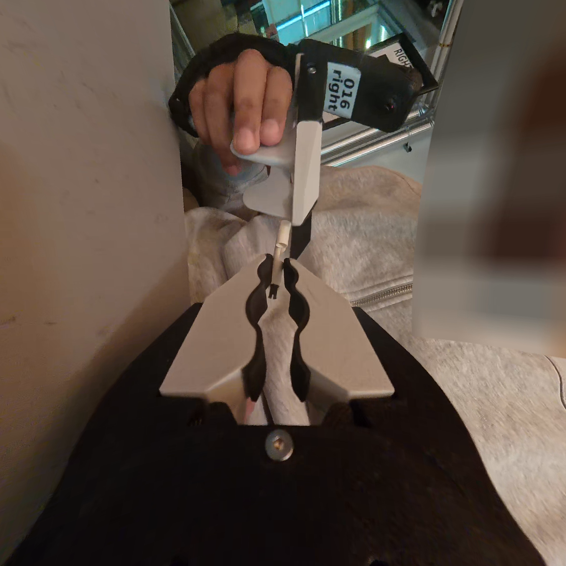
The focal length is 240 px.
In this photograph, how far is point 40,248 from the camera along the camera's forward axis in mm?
73

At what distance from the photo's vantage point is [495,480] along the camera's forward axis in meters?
0.178

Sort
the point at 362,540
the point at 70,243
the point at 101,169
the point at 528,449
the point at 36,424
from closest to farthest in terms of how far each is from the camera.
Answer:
the point at 362,540 → the point at 36,424 → the point at 70,243 → the point at 101,169 → the point at 528,449

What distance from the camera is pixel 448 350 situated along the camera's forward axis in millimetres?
208

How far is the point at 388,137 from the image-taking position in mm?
2668

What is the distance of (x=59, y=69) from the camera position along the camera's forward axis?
0.332ft

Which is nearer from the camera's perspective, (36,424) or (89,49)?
(36,424)

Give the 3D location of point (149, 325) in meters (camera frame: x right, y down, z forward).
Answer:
(-0.059, 0.019, 0.106)

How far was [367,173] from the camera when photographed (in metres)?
0.337

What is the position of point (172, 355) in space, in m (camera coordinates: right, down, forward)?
(-0.035, 0.023, 0.074)

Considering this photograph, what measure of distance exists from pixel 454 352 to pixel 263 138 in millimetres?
230

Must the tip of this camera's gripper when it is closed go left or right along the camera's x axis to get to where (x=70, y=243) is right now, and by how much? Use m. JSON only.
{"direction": "left", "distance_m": 0.074}

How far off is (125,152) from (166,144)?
0.058 m

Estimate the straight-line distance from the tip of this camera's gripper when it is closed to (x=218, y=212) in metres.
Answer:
0.134

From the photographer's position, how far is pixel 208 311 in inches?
3.63

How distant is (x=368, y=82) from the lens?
0.196m

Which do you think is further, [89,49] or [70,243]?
[89,49]

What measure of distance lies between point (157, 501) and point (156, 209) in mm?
135

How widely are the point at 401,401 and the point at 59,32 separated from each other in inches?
7.88

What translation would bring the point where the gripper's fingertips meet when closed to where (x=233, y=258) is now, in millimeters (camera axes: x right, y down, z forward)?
(-41, -6, 41)

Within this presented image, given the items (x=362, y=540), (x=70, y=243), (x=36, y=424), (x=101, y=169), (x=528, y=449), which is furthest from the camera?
(x=528, y=449)

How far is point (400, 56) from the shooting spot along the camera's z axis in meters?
0.650

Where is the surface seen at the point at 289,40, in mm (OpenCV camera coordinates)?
(108, -3768, 3695)

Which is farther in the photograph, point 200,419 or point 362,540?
point 200,419

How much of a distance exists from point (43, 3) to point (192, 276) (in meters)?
0.139

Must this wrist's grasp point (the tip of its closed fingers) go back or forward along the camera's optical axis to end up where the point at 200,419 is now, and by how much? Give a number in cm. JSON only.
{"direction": "back", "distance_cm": 9.2}

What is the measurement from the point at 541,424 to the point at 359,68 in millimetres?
328
